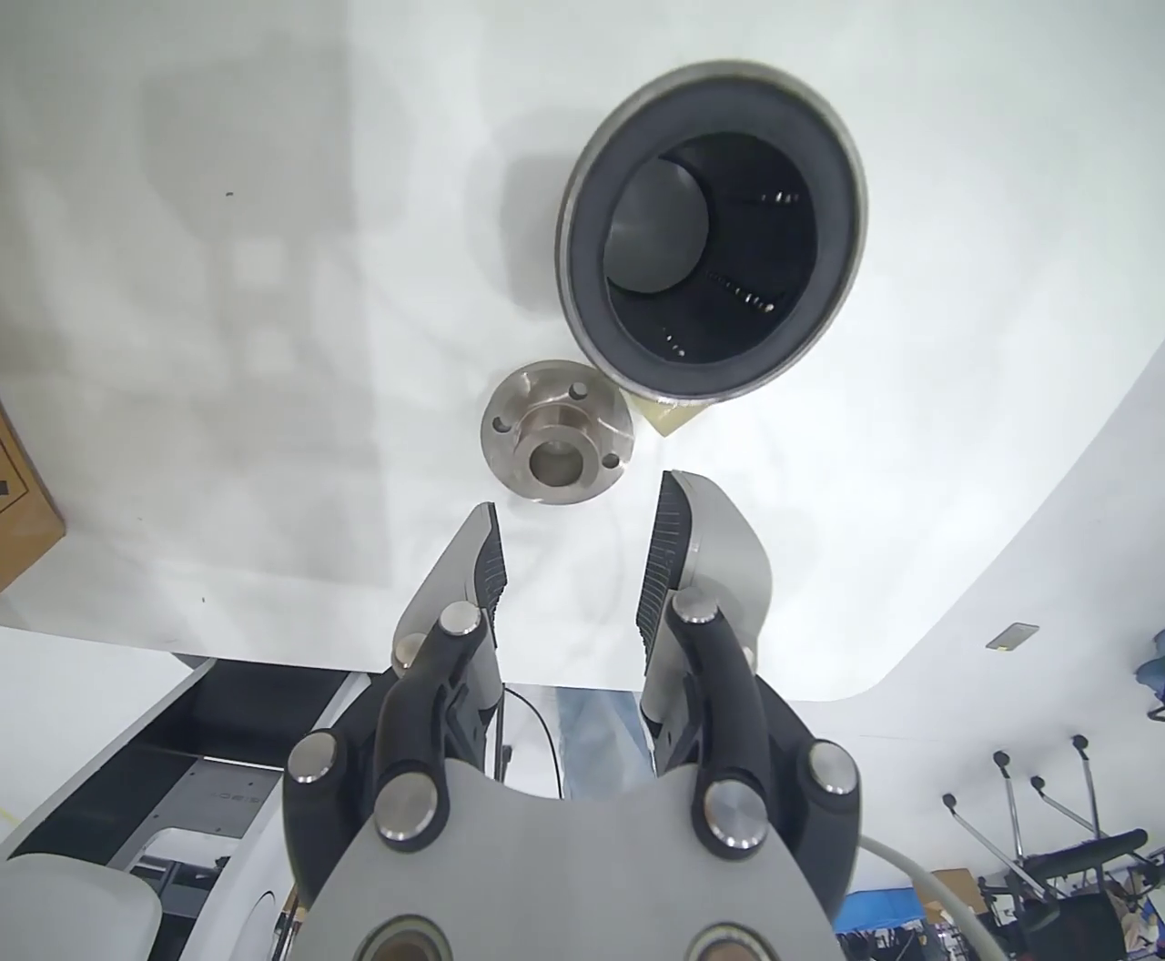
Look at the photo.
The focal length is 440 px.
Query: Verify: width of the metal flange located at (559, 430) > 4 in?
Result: no
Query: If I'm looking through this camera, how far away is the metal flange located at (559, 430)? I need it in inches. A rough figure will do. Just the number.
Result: 6
